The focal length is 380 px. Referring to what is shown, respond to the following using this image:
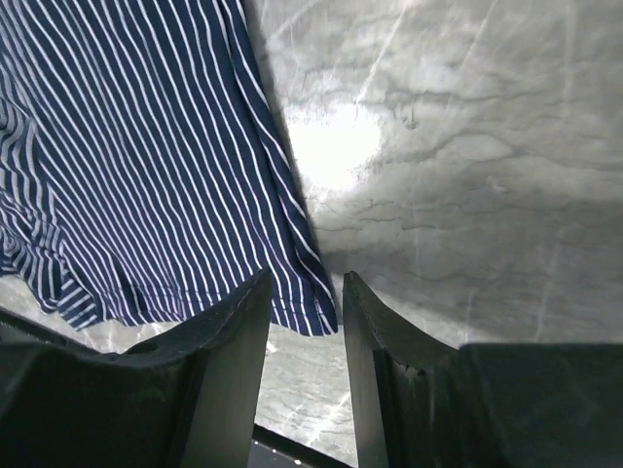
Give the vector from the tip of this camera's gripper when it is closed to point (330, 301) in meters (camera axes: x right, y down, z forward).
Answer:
(0.010, 0.012, 0.016)

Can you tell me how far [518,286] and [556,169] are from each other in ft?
0.135

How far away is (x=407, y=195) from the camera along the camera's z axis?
13.0 centimetres

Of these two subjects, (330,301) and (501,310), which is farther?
(330,301)

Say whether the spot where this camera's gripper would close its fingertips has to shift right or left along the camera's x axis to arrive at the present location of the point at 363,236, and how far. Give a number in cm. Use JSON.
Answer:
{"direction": "right", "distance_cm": 2.2}

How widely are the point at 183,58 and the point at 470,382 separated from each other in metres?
0.148

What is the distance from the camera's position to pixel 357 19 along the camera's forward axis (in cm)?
11.2

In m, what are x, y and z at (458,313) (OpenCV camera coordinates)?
(0.052, 0.030, 0.142)

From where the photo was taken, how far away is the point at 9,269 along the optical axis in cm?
26.1

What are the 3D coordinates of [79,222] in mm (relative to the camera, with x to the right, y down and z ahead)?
(-136, -5, 215)

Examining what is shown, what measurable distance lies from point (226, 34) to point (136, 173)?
0.084 meters

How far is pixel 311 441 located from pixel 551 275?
167mm

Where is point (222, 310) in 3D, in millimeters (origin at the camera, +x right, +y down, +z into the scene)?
(-26, 21, 101)

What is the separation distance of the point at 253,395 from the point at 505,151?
0.341ft

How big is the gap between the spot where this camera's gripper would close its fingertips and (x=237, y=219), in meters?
0.042

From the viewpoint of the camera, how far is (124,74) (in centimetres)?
15.7

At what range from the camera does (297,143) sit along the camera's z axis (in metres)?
0.139

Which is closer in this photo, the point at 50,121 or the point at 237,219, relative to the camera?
the point at 237,219

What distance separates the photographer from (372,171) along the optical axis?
132 millimetres

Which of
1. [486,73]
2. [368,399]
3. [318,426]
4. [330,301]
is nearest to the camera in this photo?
[368,399]

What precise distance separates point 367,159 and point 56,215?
19.0cm

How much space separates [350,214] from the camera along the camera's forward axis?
0.143 m

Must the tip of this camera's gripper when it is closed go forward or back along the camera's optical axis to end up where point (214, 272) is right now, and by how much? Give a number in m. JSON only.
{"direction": "forward", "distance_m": 0.039}

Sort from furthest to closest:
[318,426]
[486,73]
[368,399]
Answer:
1. [318,426]
2. [486,73]
3. [368,399]

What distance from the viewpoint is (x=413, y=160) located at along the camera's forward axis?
0.406 ft

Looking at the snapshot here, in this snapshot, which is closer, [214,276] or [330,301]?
[330,301]

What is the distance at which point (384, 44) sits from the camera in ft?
0.368
